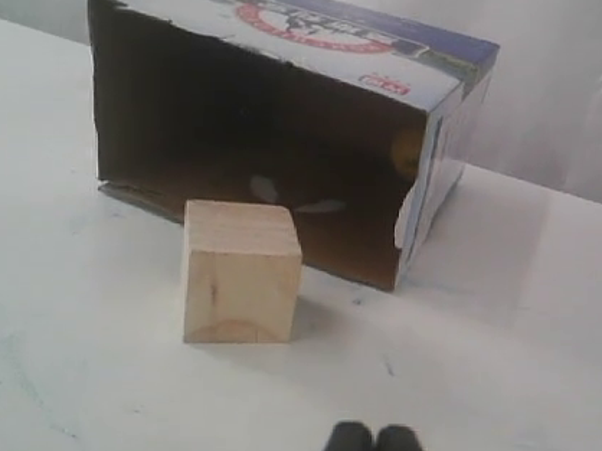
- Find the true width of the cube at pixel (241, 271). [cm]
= 6.2
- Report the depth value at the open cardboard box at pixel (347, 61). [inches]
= 18.2
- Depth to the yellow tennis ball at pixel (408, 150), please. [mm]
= 429
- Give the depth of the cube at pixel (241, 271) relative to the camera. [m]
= 0.380
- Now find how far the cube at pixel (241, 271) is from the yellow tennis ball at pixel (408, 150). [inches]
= 5.1
